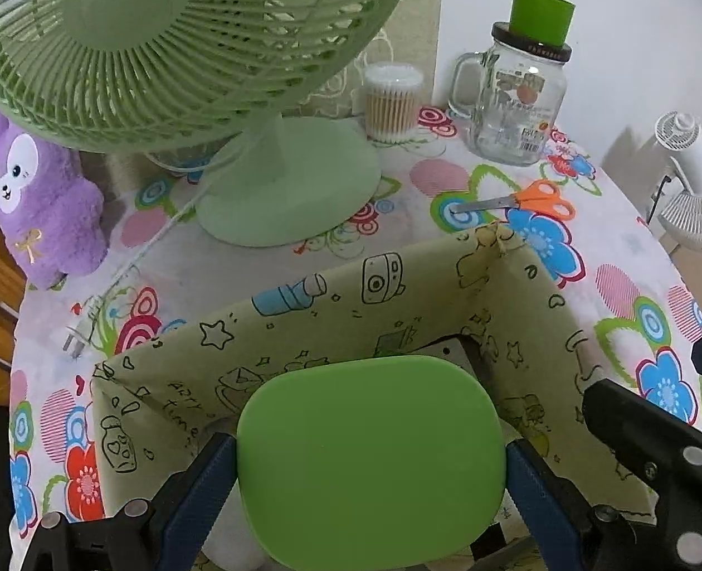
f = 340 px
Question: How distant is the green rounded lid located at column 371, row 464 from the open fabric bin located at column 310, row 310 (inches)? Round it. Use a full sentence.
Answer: The vector from the open fabric bin located at column 310, row 310 to the green rounded lid located at column 371, row 464 has a length of 2in.

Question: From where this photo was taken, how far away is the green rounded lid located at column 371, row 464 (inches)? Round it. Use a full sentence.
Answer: The camera is separated from the green rounded lid located at column 371, row 464 by 4in.

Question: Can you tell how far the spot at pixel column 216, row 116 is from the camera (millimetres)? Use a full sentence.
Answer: From the lens, the spot at pixel column 216, row 116 is about 146mm away.

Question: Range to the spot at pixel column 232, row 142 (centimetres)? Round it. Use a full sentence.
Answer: From the lens, the spot at pixel column 232, row 142 is about 30cm away.

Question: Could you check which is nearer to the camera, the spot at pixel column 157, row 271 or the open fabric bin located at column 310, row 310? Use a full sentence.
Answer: Checking the spot at pixel column 157, row 271 against the open fabric bin located at column 310, row 310, the one with less depth is the open fabric bin located at column 310, row 310.

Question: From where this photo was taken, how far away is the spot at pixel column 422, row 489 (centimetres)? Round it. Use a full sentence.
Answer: From the lens, the spot at pixel column 422, row 489 is about 9cm away.

